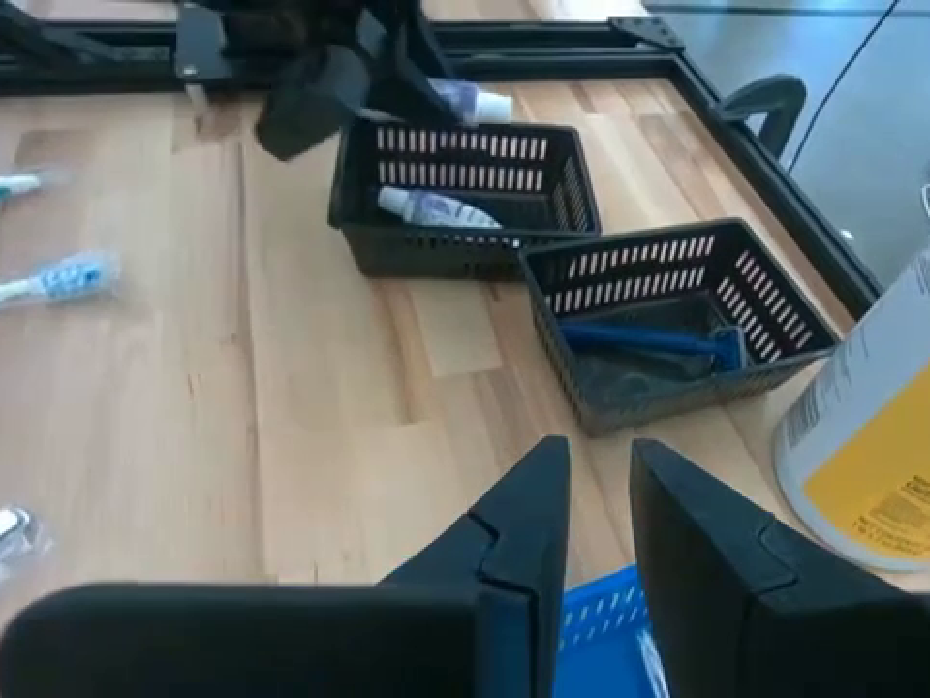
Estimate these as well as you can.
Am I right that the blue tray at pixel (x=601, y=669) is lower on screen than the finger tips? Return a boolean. true
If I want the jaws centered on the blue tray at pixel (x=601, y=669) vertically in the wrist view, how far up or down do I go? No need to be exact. down by 0.17 m
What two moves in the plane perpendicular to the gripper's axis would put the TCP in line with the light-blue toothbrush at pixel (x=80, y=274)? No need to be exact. left by 0.28 m, down by 0.03 m
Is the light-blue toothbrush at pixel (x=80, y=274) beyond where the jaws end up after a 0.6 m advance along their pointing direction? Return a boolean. false
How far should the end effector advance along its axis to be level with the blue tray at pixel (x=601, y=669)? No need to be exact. 0.11 m
